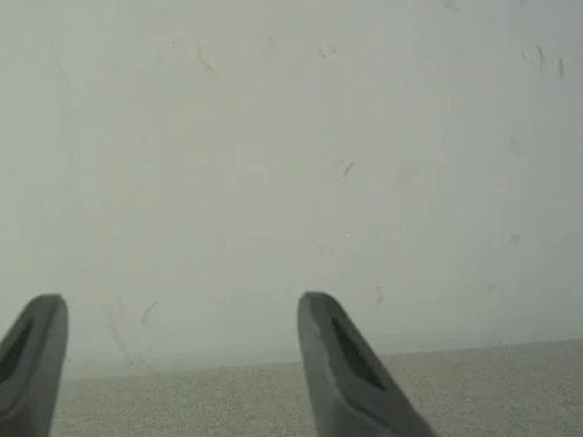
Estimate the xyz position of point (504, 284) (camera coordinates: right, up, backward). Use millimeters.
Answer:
(199, -63, -591)

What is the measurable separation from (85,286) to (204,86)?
0.738ft

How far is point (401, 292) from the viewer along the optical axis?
0.58 meters

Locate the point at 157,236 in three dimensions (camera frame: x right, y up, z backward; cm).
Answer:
(-12.6, -1.7, -54.2)

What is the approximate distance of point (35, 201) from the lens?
520mm

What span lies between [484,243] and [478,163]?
78mm

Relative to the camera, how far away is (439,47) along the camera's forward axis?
50.7 centimetres

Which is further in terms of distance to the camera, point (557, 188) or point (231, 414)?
point (557, 188)

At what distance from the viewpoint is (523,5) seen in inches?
19.71

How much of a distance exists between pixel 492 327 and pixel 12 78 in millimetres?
506

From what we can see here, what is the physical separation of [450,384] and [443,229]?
0.19 meters

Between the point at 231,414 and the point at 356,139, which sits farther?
the point at 356,139

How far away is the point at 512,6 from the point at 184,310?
0.39m

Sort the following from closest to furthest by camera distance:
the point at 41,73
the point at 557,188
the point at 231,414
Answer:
the point at 231,414
the point at 41,73
the point at 557,188

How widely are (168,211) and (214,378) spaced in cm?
16.8

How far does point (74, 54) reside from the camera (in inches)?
18.97

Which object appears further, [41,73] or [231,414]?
[41,73]

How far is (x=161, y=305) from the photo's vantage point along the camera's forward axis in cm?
56.5

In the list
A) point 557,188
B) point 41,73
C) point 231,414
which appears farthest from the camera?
point 557,188

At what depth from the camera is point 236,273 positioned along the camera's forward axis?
0.56 metres

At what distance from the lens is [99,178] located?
0.52m

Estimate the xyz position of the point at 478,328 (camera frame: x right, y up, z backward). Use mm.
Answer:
(179, -108, -603)

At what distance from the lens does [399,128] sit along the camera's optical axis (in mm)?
528
